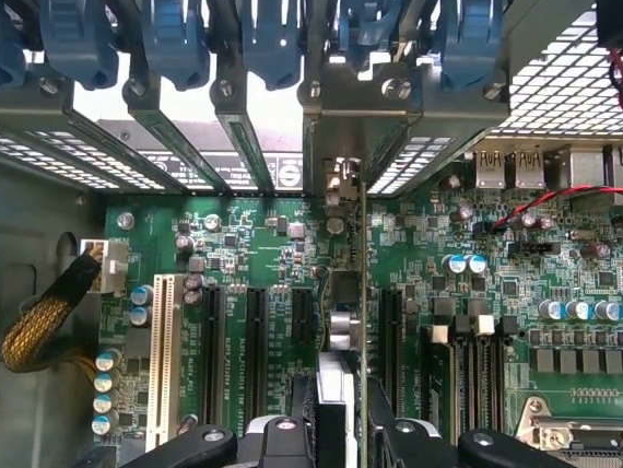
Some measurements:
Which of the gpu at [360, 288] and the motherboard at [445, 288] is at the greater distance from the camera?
the motherboard
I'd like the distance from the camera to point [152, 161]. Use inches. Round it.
6 inches
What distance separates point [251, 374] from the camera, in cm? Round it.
20 centimetres
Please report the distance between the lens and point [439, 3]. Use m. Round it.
0.09 metres
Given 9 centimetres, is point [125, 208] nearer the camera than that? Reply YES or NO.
NO
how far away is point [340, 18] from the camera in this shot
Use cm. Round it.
9 centimetres
